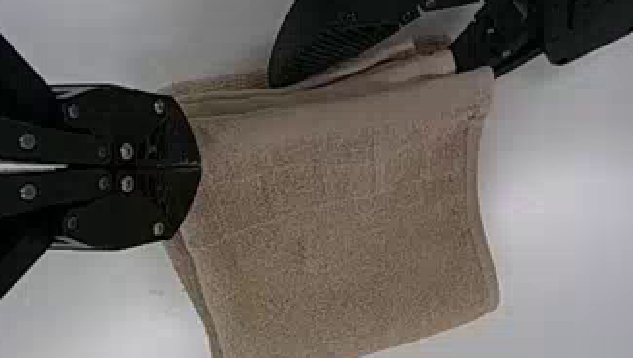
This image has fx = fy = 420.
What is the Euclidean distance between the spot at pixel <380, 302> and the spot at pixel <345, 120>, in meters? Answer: About 0.125 m.
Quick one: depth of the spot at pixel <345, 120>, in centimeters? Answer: Looks like 21.9 cm.
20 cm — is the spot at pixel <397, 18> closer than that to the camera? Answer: Yes.
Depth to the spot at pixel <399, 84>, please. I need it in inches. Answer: It's roughly 8.7 in from the lens.
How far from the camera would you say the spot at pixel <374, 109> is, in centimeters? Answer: 22.0 cm, roughly.
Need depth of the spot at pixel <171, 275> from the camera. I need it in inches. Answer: 11.1 in.
